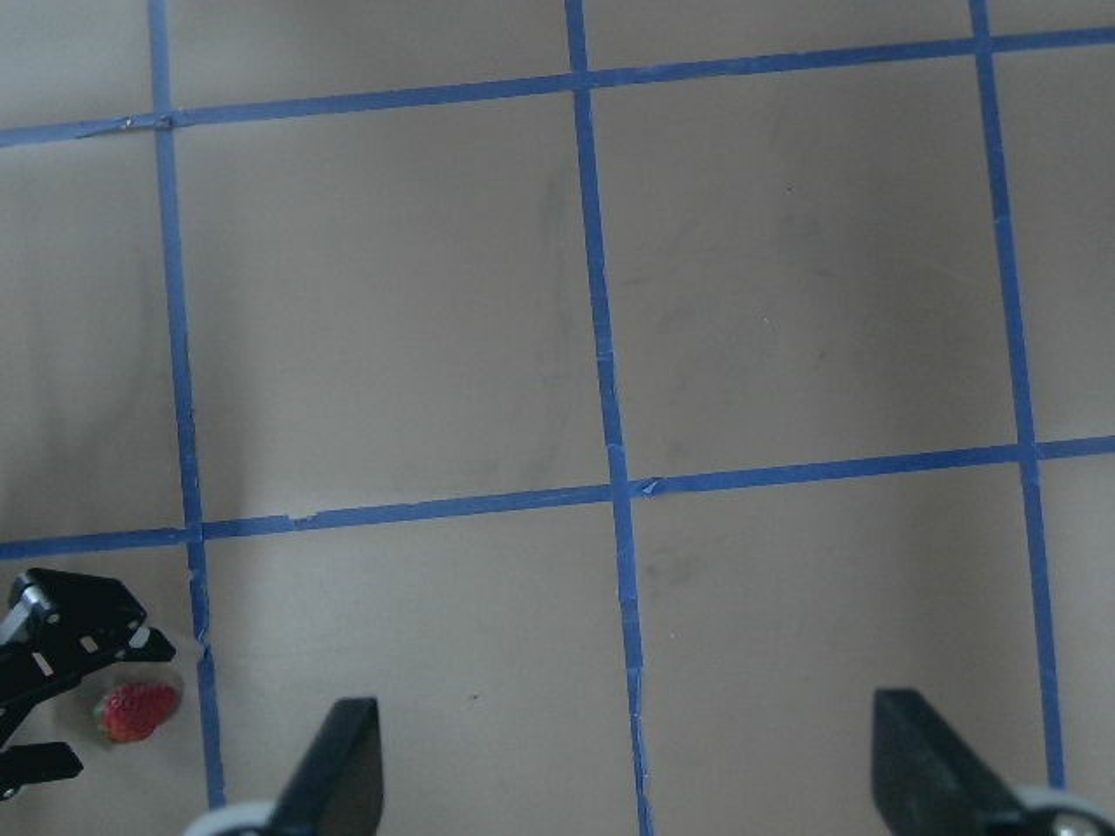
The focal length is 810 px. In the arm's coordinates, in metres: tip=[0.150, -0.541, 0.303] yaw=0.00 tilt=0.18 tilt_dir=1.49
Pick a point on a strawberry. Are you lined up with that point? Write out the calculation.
Strawberry: at (133, 709)
Spot straight below the gripper: (580, 564)
Error right in the image ~ -0.242 m
Error up in the image ~ -0.071 m
Image right, in the arm's axes = (cos(yaw), sin(yaw)) = (cos(0.00), sin(0.00)) = (1.000, 0.000)
Image up, in the arm's axes = (-sin(yaw), cos(yaw)) = (0.000, 1.000)
Move = error right * image right + error up * image up = -0.242 * (1.000, 0.000) + (-0.071) * (0.000, 1.000) = (-0.242, -0.071) m
Goal = tip + move = (0.150, -0.541) + (-0.242, -0.071) = (-0.092, -0.612) m
Length of the move = sqrt((-0.242)**2 + (-0.071)**2) = 0.252 m
Lined up (within 0.02 m)? 0.252 >= 0.02, so no
